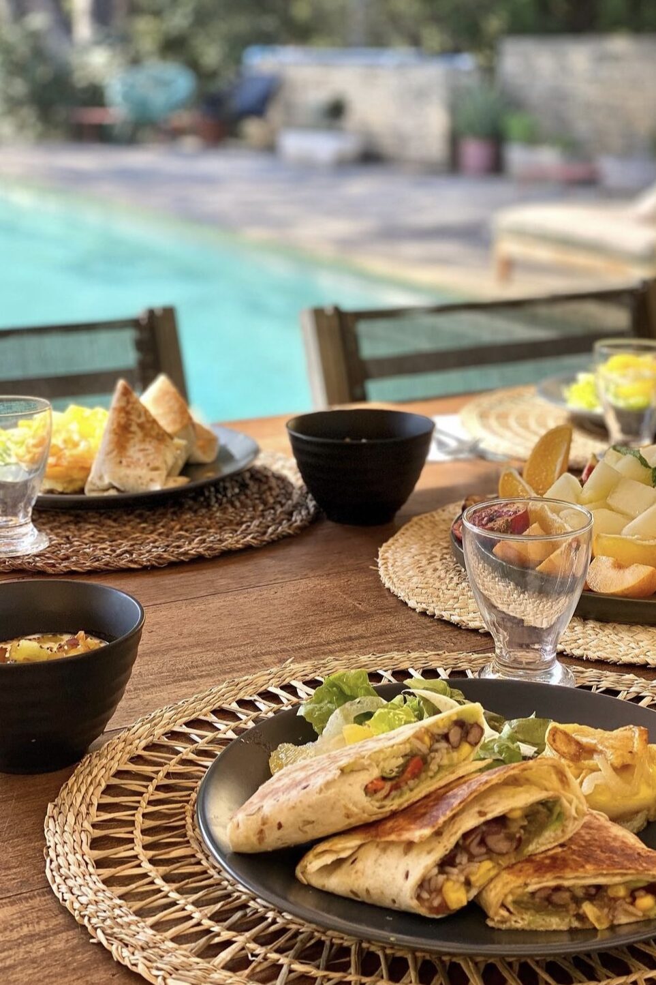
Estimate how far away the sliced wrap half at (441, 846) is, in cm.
57.0
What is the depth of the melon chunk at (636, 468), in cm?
112.0
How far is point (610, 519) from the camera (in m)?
1.09
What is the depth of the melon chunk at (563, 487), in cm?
112.8
